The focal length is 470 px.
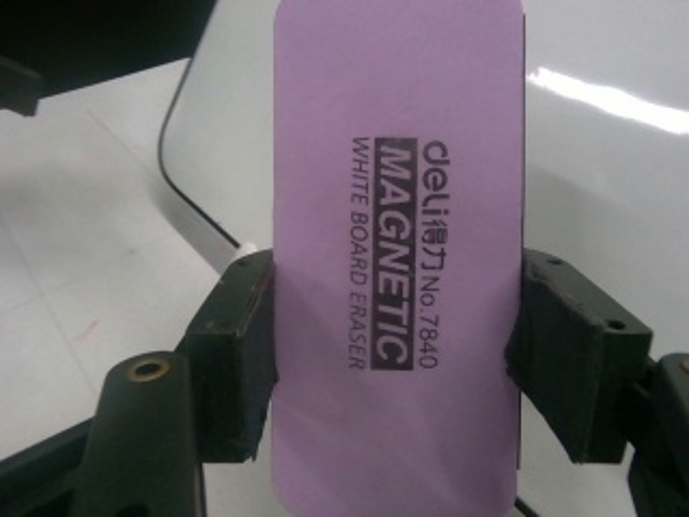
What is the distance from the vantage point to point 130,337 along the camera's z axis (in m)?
0.230

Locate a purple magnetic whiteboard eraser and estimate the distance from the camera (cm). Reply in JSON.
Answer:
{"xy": [397, 216], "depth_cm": 8.4}

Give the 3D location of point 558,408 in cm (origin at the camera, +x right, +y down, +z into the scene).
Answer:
(3.4, 2.4, 7.3)

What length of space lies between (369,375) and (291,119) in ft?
0.164

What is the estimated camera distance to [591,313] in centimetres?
6.7

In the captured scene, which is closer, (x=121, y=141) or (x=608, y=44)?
(x=608, y=44)

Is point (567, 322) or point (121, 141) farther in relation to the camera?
point (121, 141)

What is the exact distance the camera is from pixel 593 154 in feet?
0.468

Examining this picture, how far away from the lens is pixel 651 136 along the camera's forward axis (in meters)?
0.134

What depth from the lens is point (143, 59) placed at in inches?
21.60

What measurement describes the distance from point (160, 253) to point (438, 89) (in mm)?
229

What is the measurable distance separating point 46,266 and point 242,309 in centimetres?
25.0

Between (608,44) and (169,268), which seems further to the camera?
(169,268)

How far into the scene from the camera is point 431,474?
3.52 inches

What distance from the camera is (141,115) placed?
40.1 centimetres

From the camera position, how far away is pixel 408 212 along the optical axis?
84 mm

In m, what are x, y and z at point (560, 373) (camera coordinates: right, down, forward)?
(0.034, 0.018, 0.072)

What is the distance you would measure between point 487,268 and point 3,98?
0.286m
